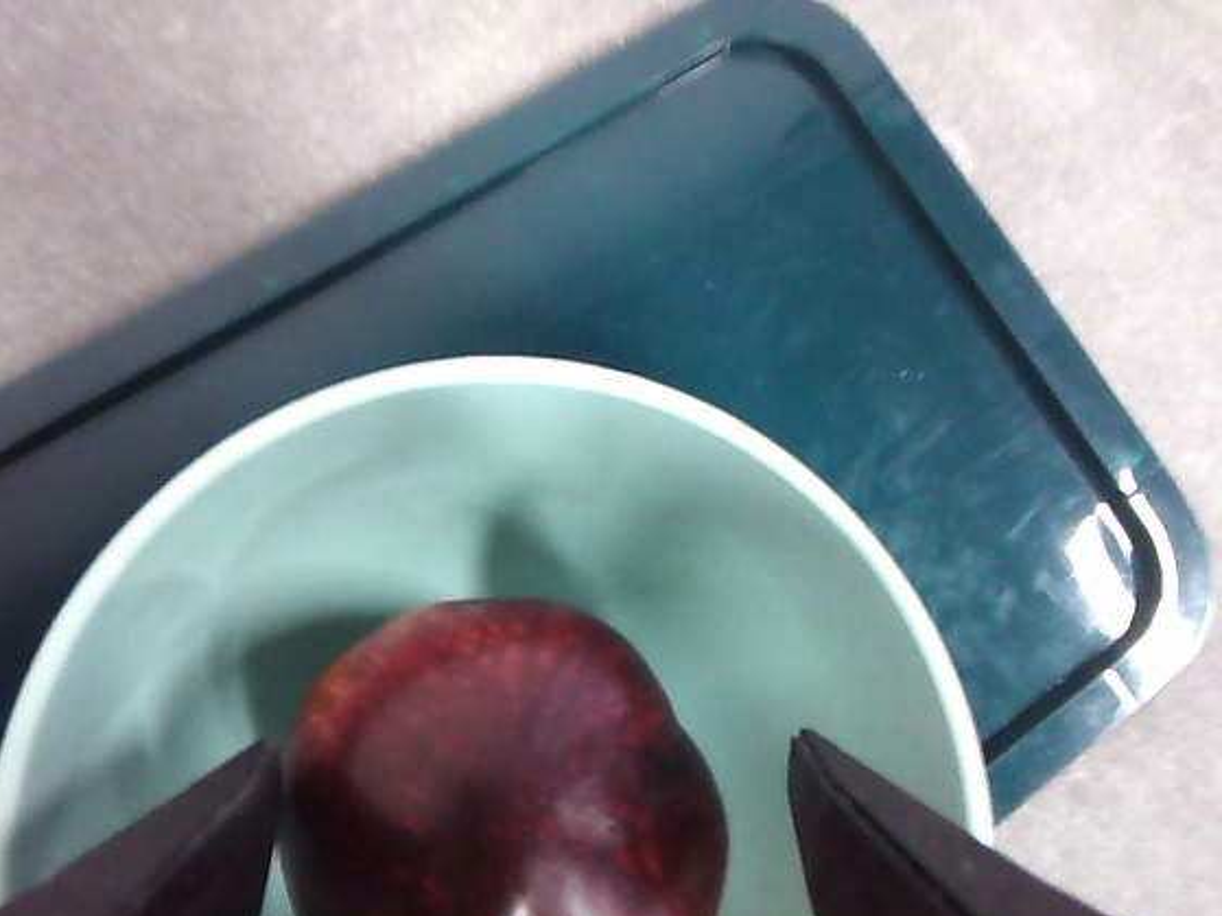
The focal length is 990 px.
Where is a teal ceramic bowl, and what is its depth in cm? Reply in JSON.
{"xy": [154, 578], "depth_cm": 12.3}
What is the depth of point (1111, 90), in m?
0.22
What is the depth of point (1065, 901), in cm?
8.2
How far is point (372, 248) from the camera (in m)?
0.19
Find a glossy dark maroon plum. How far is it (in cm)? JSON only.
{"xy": [506, 818], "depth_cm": 11.0}
